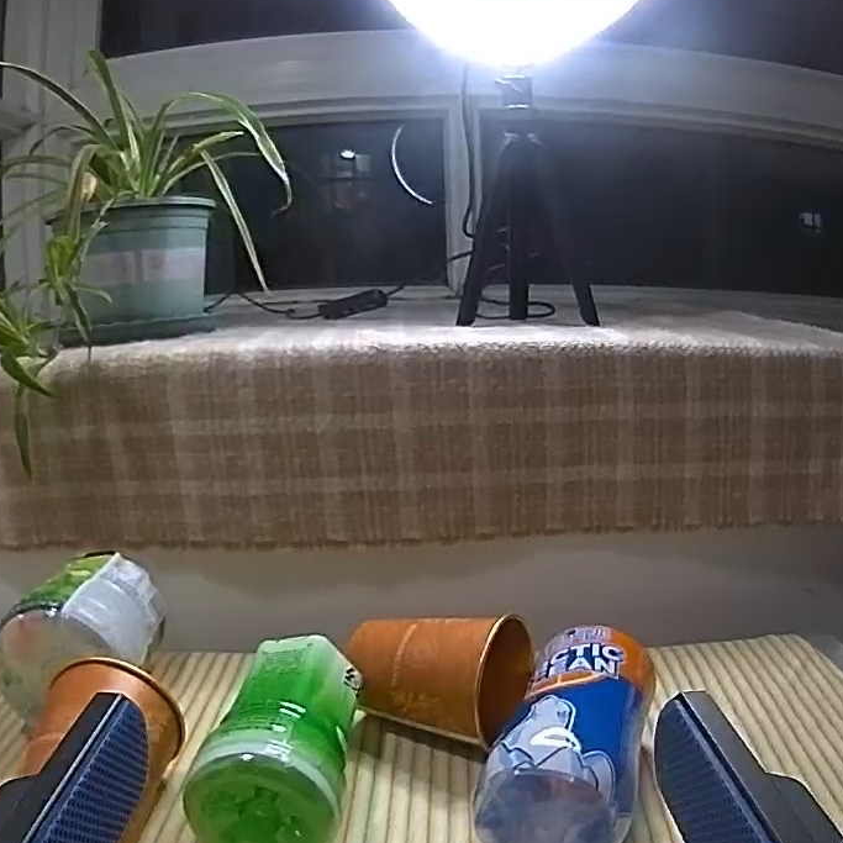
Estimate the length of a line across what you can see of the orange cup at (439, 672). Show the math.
Actual span ≈ 5.8 cm
Endpoints: (438, 619), (442, 735)
Span in pixels = √((442 − 438)² + (735 − 619)²) = 116 px
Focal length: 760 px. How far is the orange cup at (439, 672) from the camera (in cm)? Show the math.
Depth = focal length × actual span ÷ span in pixels = 760 × 5.8 ÷ 116 = 38.0 cm
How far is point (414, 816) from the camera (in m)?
0.33
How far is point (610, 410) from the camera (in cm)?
47.1
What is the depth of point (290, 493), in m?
0.48
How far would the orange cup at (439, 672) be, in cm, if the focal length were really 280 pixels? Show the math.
Depth = focal length × actual span ÷ span in pixels = 280 × 5.8 ÷ 116 = 14.0 cm
